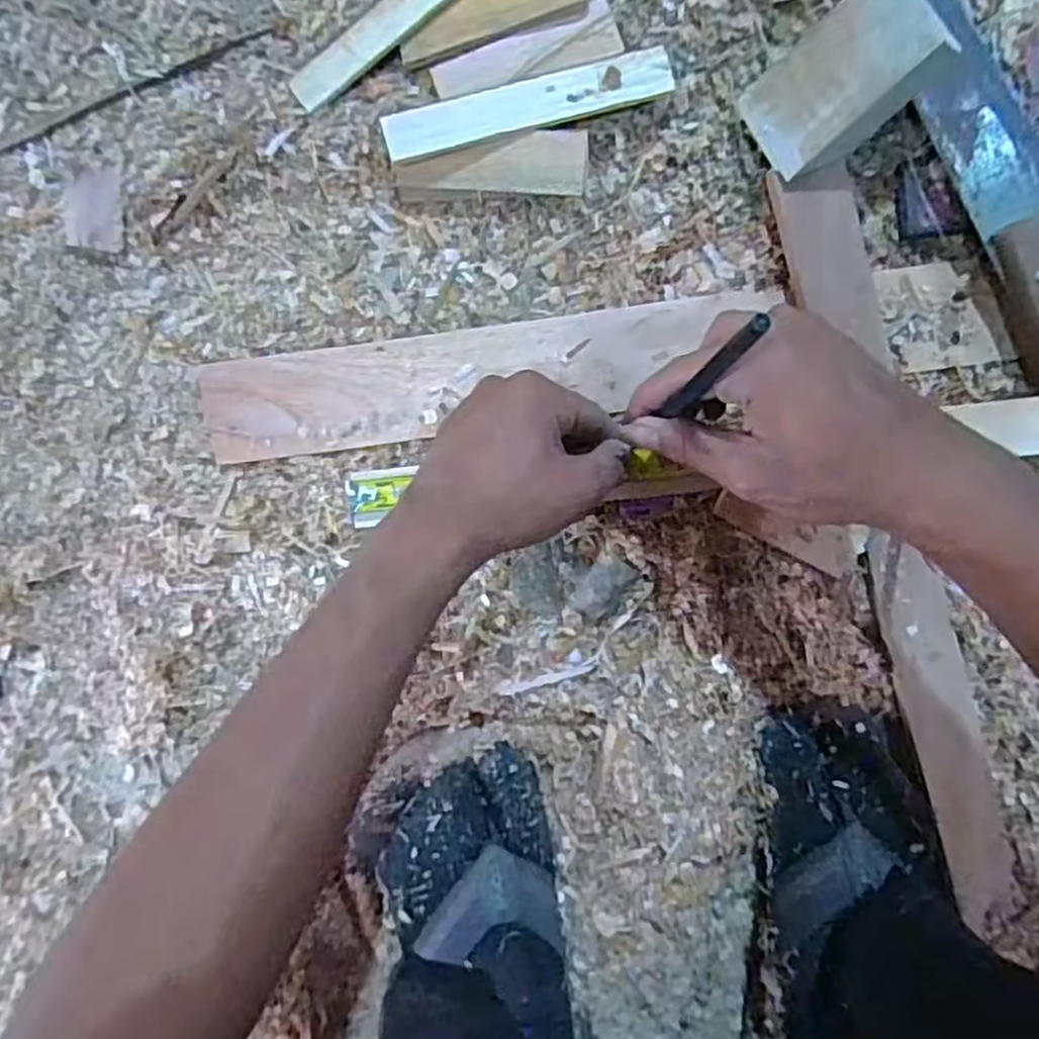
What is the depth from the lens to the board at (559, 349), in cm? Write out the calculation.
Edge pixels: (197, 382), (778, 303)
True span across the view: about 33.0 cm
Span in the image = sqrt((778 - 197)^2 + (382 - 303)^2) = 586 px
Focal length: about 720 px
Depth = focal length * true span / span in the image = 720 * 33.0 / 586 = 40.5 cm
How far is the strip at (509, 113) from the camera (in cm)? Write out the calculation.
Edge pixels: (385, 142), (672, 68)
True span across the view: about 15.4 cm
Span in the image = sqrt((672 - 385)^2 + (142 - 68)^2) = 296 px
Depth = focal length * true span / span in the image = 720 * 15.4 / 296 = 37.5 cm
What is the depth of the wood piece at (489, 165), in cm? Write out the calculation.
Edge pixels: (392, 167), (588, 162)
True span across the view: about 10.6 cm
Span in the image = sqrt((588 - 392)^2 + (167 - 162)^2) = 196 px
Depth = focal length * true span / span in the image = 720 * 10.6 / 196 = 38.9 cm
